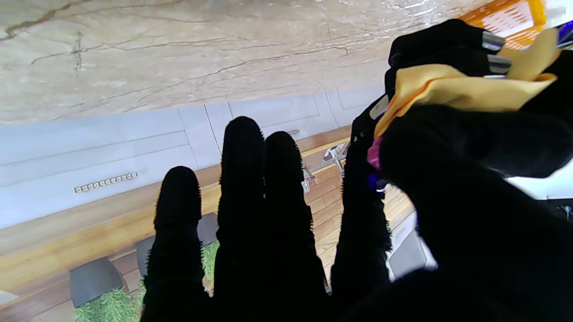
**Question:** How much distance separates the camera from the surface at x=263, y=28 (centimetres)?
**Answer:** 23.4

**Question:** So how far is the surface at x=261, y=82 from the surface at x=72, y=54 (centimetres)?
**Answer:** 25.2

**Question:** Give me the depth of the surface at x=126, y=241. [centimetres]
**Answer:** 36.5

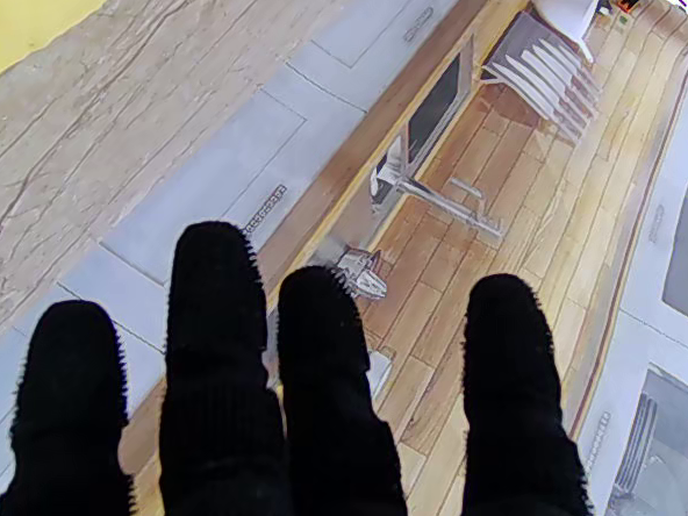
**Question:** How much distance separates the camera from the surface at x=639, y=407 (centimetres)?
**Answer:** 61.1

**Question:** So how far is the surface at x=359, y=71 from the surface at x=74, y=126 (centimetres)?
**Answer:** 43.5

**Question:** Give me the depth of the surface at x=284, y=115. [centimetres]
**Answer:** 68.6

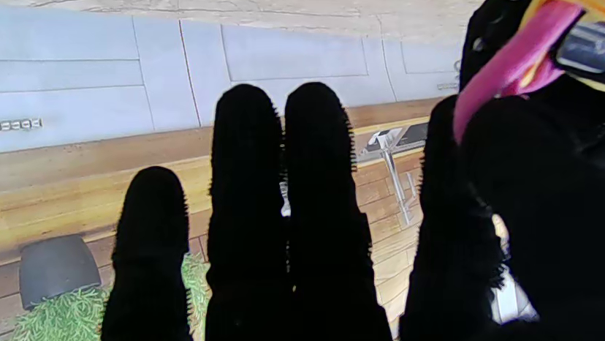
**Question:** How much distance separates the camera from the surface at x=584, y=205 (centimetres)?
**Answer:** 6.0

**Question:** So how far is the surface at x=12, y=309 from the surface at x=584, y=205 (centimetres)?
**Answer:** 40.9

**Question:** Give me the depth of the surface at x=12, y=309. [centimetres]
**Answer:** 34.0

